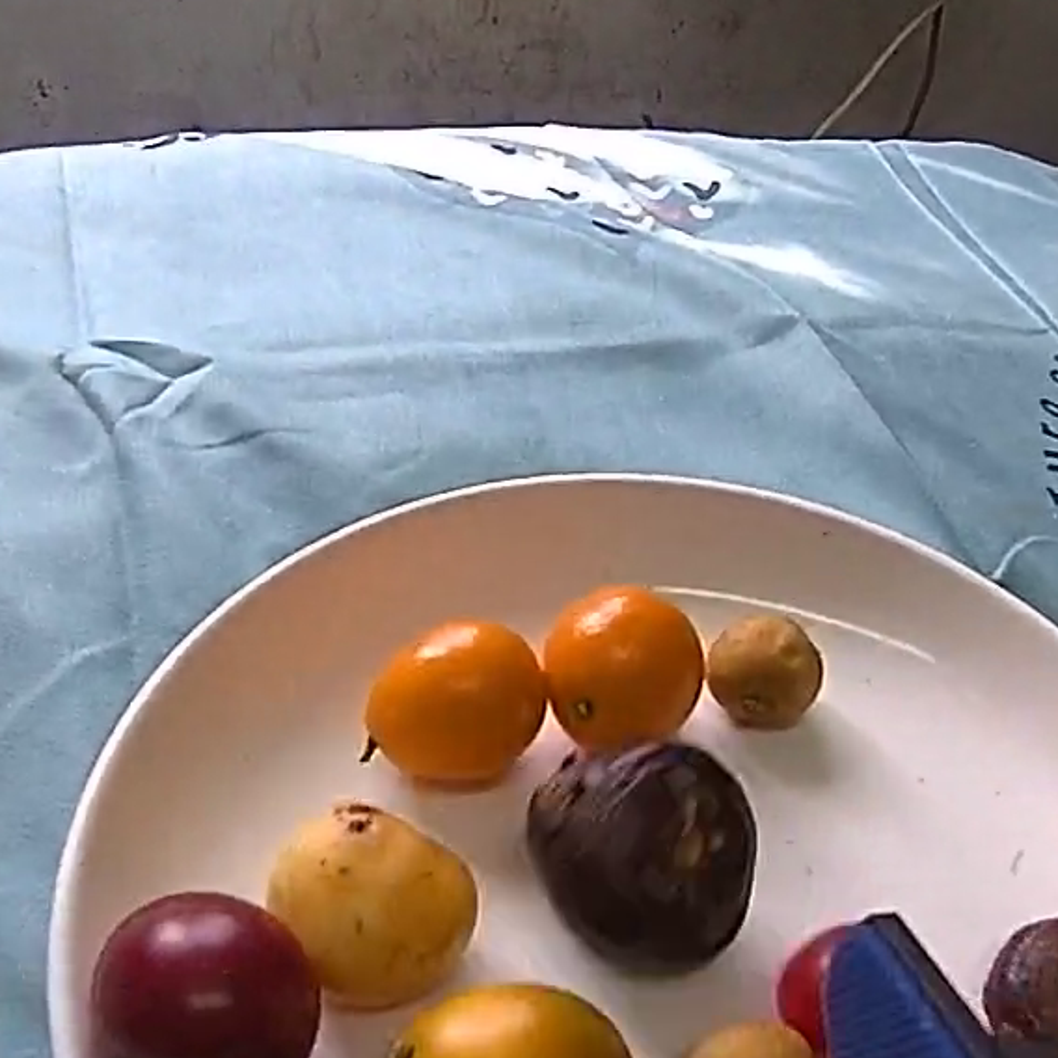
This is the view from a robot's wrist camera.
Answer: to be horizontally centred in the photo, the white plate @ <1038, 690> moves left.
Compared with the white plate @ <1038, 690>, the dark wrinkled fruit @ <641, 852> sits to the left in the photo.
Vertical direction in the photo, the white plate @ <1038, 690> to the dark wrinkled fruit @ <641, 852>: down.
